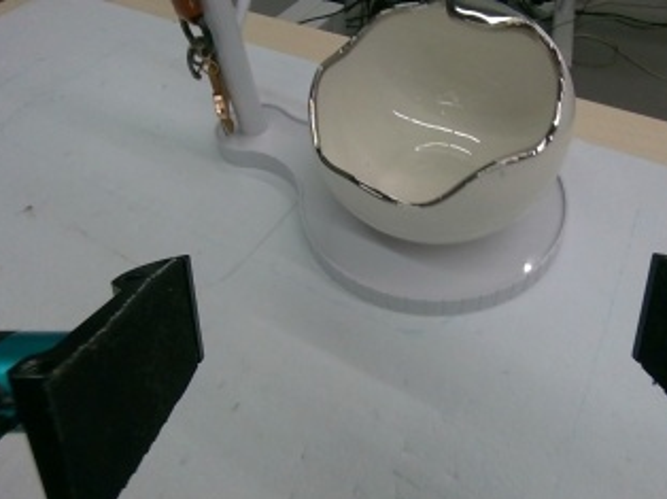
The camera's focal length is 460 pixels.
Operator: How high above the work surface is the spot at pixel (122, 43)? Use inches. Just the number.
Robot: 0.0
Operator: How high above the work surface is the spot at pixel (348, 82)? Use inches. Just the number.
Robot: 3.0
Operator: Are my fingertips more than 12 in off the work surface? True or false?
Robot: False
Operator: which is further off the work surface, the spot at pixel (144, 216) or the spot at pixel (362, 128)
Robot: spot at pixel (362, 128)
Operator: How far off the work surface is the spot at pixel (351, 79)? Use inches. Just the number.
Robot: 3.0
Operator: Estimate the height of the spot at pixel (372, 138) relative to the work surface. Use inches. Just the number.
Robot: 1.7
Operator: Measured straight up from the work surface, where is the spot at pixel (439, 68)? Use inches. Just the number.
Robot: 2.9
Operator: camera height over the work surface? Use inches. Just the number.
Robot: 8.8
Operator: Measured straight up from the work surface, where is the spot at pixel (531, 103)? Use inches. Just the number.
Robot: 3.1
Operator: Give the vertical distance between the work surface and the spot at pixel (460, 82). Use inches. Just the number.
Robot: 2.7
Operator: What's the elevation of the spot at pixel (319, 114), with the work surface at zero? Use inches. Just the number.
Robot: 3.0
